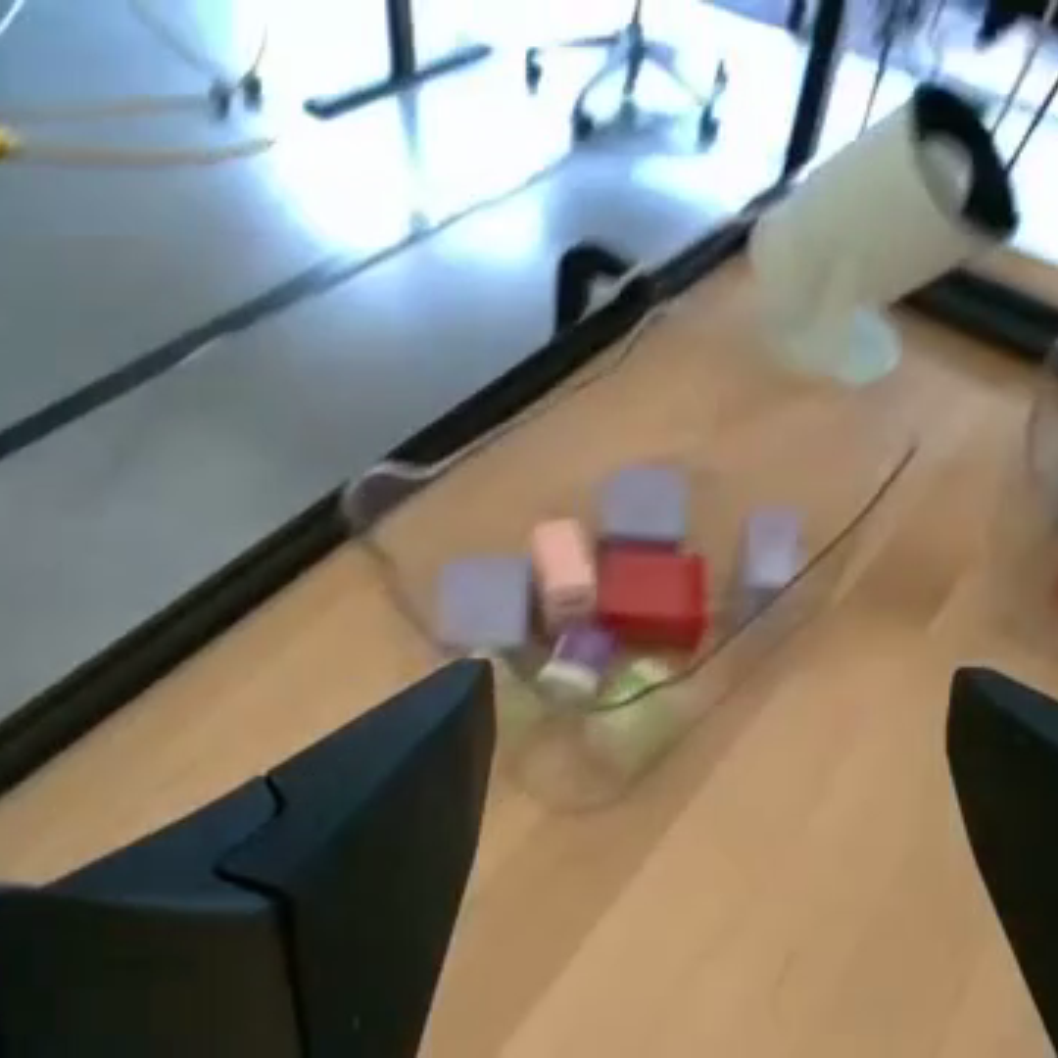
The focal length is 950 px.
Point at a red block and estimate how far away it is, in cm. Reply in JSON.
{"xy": [650, 598], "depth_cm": 49.5}
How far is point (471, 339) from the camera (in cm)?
209.4
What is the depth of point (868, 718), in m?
0.49
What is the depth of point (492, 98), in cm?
293.5
